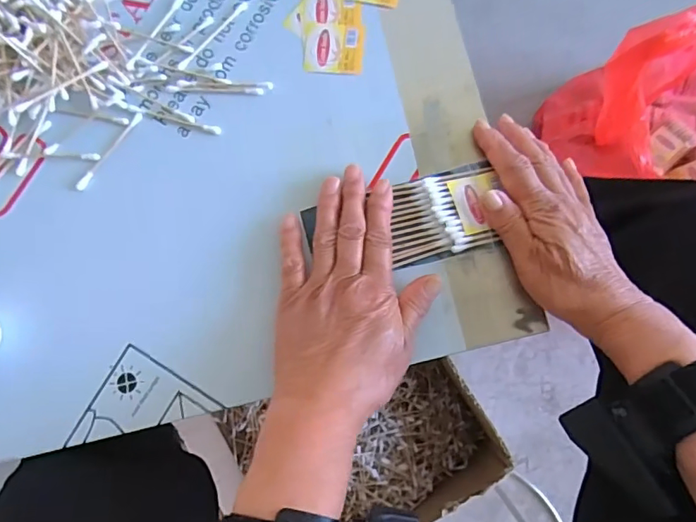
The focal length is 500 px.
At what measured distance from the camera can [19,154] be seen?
37.9 cm

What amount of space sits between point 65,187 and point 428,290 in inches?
11.04

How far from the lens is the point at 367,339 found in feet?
1.004

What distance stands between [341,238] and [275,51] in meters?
0.159

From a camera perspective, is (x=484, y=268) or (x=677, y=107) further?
(x=677, y=107)

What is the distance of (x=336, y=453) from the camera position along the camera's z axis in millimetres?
277

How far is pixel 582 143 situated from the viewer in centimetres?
70.2

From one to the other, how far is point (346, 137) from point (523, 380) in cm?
56.7

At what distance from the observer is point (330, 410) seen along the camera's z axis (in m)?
0.283

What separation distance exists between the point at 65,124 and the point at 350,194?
0.224m

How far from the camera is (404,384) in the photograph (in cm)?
71.6

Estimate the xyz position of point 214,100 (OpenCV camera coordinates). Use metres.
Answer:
(-0.101, -0.121, 0.380)

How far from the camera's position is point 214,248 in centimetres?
36.2

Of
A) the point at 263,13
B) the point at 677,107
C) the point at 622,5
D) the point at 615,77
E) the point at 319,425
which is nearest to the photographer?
the point at 319,425

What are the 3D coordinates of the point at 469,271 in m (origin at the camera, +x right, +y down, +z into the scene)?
(0.085, 0.008, 0.351)

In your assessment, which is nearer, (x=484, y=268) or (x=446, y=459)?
(x=484, y=268)

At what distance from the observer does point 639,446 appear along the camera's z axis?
0.288 meters

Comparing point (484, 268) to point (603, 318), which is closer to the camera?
point (603, 318)

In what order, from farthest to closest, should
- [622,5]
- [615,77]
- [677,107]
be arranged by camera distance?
[622,5] → [677,107] → [615,77]

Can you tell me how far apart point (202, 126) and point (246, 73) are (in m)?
0.053

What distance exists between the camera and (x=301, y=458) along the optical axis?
267 mm

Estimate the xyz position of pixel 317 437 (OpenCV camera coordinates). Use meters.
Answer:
(-0.017, 0.096, 0.274)

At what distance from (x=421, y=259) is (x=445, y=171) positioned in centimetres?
6.6
